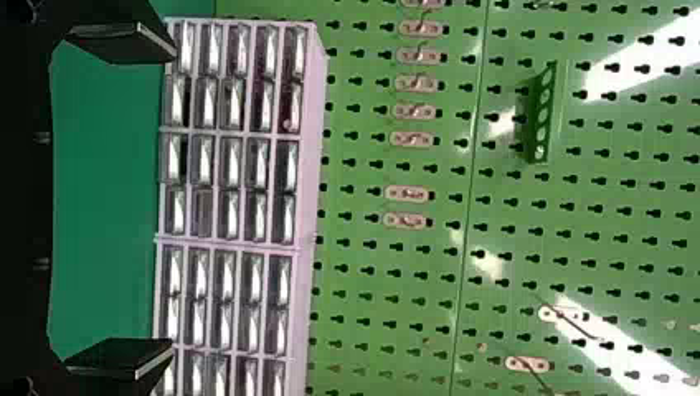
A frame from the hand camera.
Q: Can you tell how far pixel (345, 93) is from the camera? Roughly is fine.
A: 760 mm
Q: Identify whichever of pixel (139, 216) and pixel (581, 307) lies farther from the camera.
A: Pixel (581, 307)
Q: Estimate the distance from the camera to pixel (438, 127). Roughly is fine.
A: 746 mm
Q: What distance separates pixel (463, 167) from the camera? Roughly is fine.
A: 750 mm
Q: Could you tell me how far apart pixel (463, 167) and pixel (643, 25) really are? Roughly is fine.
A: 448 mm
